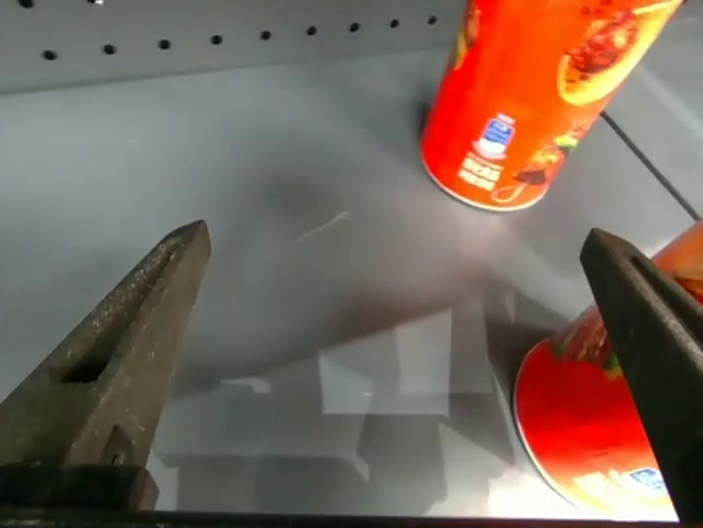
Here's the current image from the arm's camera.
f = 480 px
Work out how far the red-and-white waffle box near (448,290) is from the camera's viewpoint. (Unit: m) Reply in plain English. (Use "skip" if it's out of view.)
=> skip
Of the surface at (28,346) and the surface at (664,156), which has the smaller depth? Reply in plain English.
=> In the depth comparison of the surface at (28,346) and the surface at (664,156), the closer one is the surface at (28,346).
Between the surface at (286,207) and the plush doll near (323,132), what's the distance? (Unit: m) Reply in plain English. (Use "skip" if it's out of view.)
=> skip
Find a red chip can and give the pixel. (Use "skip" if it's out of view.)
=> (532,101)
